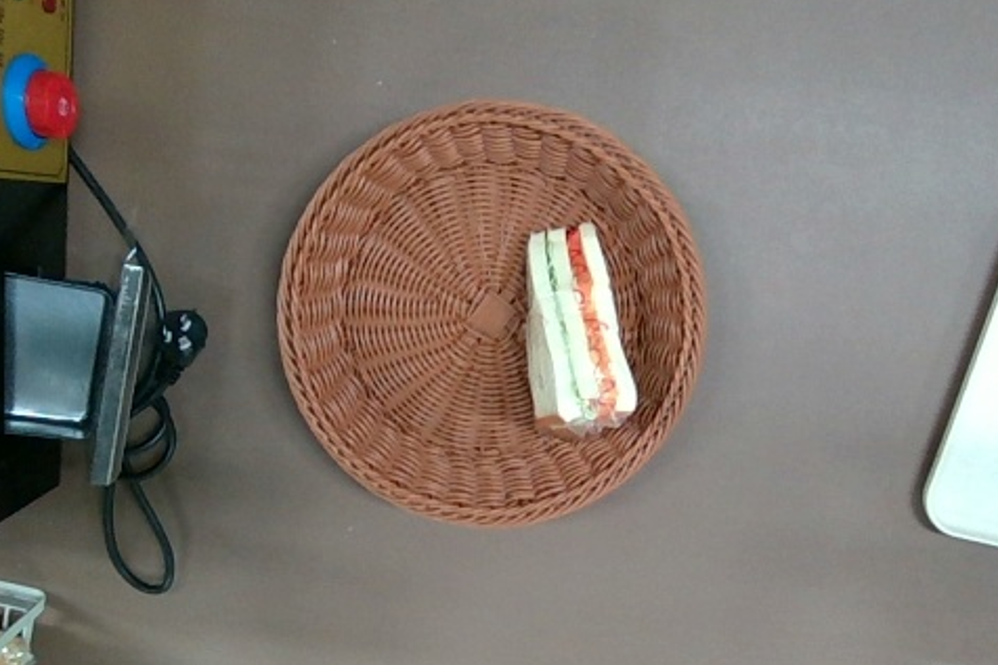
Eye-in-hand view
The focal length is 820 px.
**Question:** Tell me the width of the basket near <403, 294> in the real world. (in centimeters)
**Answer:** 28.9cm

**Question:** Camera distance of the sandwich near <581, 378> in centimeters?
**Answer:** 50.3cm

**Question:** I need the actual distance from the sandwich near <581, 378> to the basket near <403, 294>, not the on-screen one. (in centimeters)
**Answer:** 16.2cm

